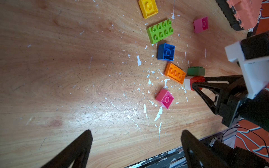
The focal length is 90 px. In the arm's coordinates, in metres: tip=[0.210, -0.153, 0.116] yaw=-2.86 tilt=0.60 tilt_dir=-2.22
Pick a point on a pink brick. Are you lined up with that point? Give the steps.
Pink brick: pixel (165, 99)
Where the gripper would land if lowered vertically: (110, 103)
Error right in the picture ≈ 0.119 m
Error up in the picture ≈ -0.004 m
Picture right, in the arm's axes = (cos(yaw), sin(yaw)) = (cos(-2.86), sin(-2.86)) = (-0.961, -0.278)
Picture up, in the arm's axes = (-sin(yaw), cos(yaw)) = (0.278, -0.961)
Move = error right * picture right + error up * picture up = 0.119 * (-0.961, -0.278) + (-0.004) * (0.278, -0.961) = (-0.115, -0.029) m
New position = tip + move = (0.210, -0.153) + (-0.115, -0.029) = (0.095, -0.182) m
Distance to move = sqrt((-0.115)^2 + (-0.029)^2) = 0.119 m
Lined up (within 0.02 m)? 0.119 >= 0.02, so no
